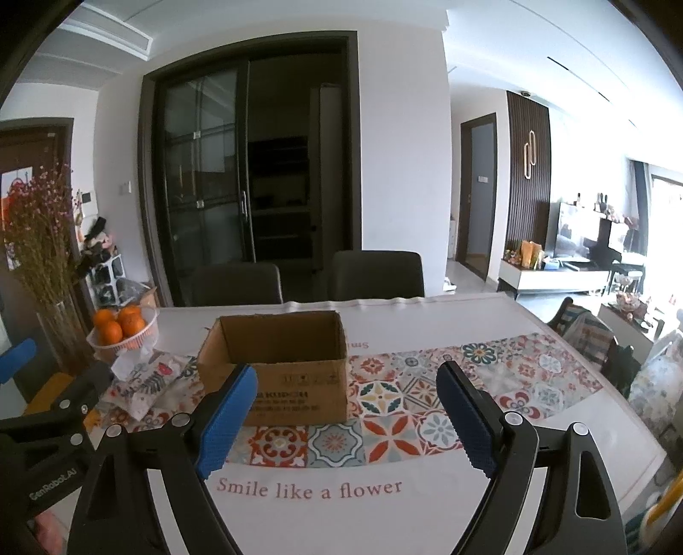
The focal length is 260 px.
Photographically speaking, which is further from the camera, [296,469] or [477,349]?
[477,349]

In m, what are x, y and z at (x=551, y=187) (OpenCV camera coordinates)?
(2.398, -1.241, 2.182)

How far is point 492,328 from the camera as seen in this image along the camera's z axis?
683 millimetres

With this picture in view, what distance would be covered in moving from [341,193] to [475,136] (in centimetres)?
269.3

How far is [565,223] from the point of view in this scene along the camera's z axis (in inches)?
90.99

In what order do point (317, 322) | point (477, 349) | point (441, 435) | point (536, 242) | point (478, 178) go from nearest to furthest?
point (441, 435) → point (317, 322) → point (477, 349) → point (536, 242) → point (478, 178)

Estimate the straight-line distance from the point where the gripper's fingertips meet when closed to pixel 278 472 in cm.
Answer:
32.3

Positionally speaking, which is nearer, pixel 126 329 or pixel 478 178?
pixel 126 329

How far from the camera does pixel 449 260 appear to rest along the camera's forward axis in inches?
148.40

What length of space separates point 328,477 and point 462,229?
390.6 cm

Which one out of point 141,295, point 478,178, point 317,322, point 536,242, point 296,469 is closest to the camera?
point 296,469

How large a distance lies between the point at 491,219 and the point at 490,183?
63.7cm

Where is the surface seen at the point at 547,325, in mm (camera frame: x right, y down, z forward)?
(645, 100, 656)

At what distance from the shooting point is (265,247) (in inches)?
76.59

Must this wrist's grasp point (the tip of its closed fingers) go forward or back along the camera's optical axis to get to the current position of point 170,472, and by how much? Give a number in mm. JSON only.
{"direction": "back", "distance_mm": 80}

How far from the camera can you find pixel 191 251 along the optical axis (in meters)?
1.692

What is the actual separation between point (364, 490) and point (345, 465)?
55 mm

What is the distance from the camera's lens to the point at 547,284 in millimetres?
2242

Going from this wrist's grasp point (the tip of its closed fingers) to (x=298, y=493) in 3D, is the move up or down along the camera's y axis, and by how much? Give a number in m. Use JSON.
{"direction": "down", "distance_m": 0.249}

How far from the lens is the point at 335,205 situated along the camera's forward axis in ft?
5.718

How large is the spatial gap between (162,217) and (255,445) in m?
1.859

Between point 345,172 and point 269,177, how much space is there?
0.554 metres

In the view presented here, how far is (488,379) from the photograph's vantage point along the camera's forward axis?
1.626 ft

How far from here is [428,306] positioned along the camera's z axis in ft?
2.704

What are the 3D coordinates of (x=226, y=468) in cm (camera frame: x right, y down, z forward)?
(-18.8, 27.7, 31.8)

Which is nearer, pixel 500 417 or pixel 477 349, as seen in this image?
pixel 500 417

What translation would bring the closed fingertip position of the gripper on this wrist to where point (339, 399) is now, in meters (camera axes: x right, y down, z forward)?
(-0.011, 0.129, 0.260)
